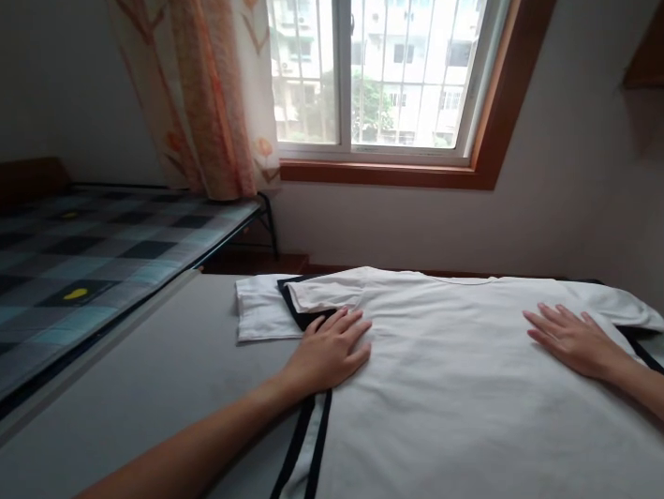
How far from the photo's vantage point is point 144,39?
90.5 centimetres

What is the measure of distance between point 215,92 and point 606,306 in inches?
48.60

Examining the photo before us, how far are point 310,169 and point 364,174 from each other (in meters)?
0.22

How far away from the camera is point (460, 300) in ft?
1.61

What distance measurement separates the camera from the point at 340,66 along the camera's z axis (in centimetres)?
98.7

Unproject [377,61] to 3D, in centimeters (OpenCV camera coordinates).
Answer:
(100.3, -540.4, 596.1)

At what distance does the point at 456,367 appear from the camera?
384mm

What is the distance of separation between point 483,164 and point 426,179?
22.9 centimetres

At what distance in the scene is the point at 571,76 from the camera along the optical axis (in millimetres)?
779

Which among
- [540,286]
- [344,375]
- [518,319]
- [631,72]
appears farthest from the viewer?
[631,72]

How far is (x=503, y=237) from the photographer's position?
119.4 centimetres

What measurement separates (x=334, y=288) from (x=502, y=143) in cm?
97.0

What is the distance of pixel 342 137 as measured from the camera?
1.18 metres

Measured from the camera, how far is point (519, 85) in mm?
847

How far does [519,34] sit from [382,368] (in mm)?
1222

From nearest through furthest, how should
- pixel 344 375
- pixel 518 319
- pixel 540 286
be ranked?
pixel 344 375 < pixel 518 319 < pixel 540 286

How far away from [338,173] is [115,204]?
86.8 cm

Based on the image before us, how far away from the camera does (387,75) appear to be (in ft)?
19.53

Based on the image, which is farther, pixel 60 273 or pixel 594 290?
pixel 60 273

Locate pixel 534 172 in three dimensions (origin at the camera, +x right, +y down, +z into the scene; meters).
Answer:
(0.776, -0.388, 0.999)

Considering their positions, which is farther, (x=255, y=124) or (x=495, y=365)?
(x=255, y=124)

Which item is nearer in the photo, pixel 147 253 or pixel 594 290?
pixel 594 290

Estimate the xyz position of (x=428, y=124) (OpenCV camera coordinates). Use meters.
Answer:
(2.076, -3.550, 5.840)
